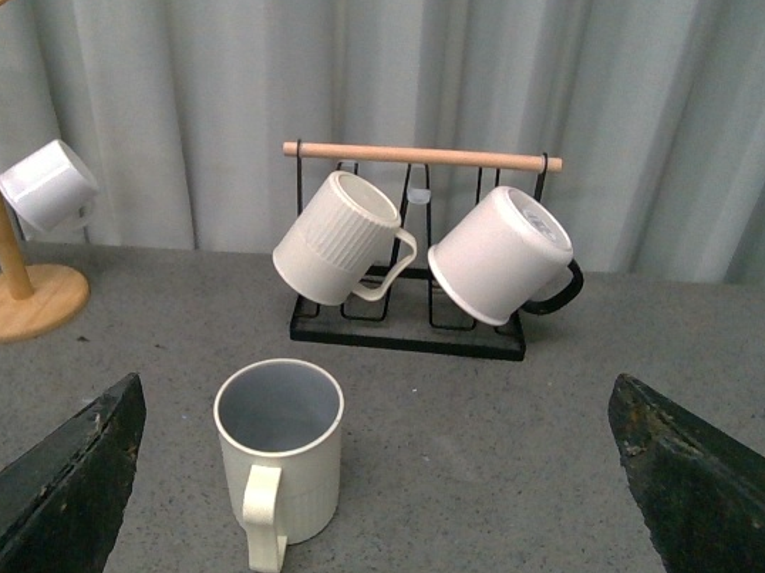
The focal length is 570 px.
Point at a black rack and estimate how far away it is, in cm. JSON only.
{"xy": [414, 319], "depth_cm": 58.4}
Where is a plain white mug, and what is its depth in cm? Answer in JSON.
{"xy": [509, 246], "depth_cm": 44.8}
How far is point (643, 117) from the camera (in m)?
0.585
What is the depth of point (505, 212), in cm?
45.1
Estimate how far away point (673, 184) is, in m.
0.647
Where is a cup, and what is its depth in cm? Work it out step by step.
Location: (279, 407)
Edges: (269, 359), (304, 539)
Size in the image = sqrt((304 - 269)**2 + (539 - 359)**2) = 183 px
True size ~ 12.1 cm
Depth = focal length * true size / size in the image = 570 * 12.1 / 183 = 37.7 cm
